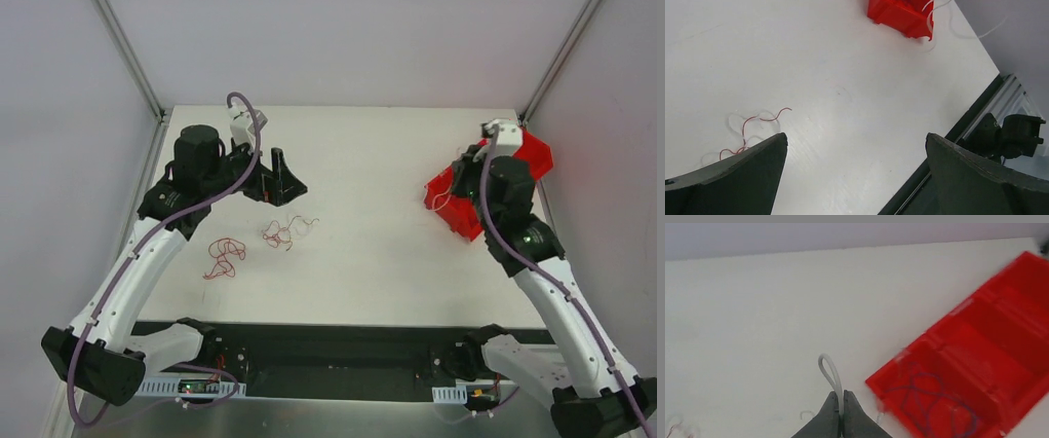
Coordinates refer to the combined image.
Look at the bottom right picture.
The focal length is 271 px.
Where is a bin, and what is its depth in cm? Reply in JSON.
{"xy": [989, 354], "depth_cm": 45.7}
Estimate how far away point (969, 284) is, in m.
0.527
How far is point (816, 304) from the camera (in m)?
0.557
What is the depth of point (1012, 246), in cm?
55.5
